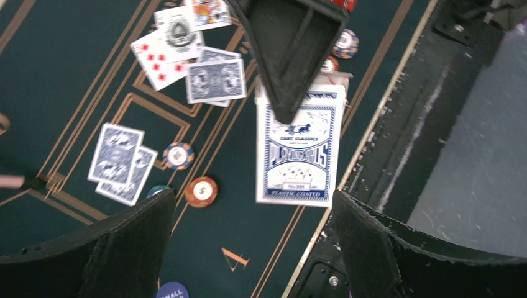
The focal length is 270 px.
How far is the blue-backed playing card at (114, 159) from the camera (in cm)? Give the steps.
Actual span: about 8.6 cm
Endpoints: (108, 182), (123, 127)
Span in the image = sqrt((123 - 108)^2 + (182 - 127)^2) = 57 px
Distance = focal length * actual span / span in the image = 270 * 8.6 / 57 = 40.7 cm
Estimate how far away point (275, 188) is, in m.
0.22
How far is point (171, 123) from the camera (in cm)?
40.9
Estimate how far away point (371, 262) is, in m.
0.09
